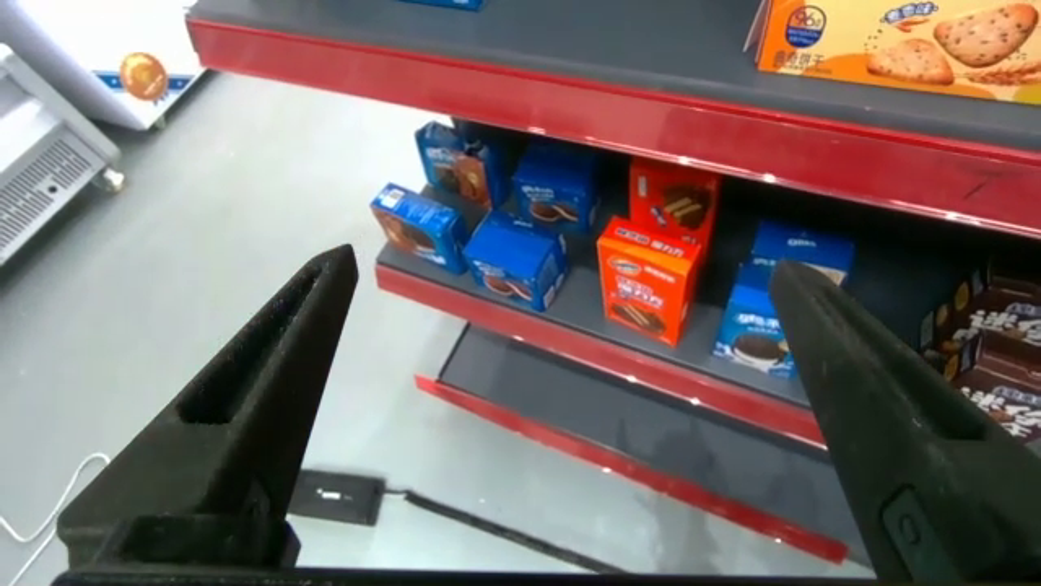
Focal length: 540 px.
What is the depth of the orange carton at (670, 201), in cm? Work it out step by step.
Real size ~ 10.3 cm
Opposite edges: (630, 193), (716, 211)
Size in pixels = sqrt((716 - 630)**2 + (211 - 193)**2) = 88 px
Depth = focal length * real size / size in pixels = 540 * 10.3 / 88 = 63.2 cm
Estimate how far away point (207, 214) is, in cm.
175.5
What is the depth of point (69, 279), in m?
1.734
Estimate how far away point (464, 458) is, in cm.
116.7
